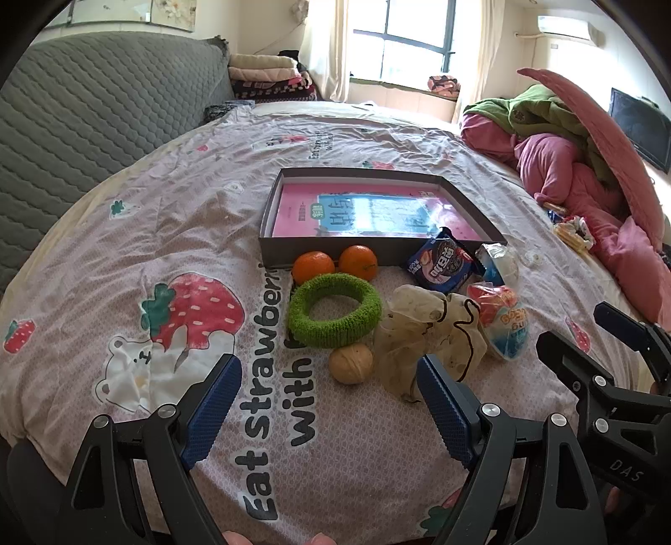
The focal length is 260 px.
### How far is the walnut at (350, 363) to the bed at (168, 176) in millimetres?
533

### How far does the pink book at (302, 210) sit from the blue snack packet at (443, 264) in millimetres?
212

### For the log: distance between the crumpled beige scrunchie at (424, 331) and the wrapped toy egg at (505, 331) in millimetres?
77

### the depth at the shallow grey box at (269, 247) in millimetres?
259

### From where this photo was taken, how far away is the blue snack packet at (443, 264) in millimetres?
238

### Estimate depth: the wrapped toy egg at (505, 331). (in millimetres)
177

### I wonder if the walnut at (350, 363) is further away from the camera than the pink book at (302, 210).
No

